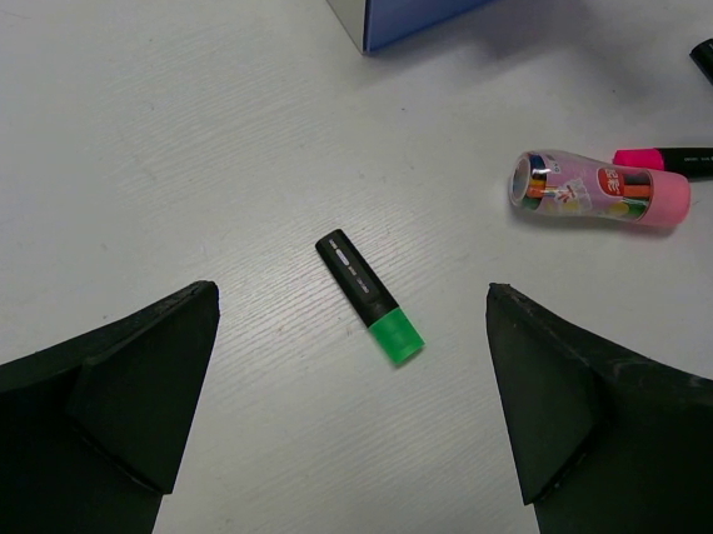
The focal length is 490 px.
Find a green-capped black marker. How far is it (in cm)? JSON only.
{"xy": [369, 297], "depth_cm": 34.6}
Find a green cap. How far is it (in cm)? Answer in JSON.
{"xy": [394, 333], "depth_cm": 33.8}
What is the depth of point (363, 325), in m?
0.35
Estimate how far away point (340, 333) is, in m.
0.35
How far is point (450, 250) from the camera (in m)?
0.38
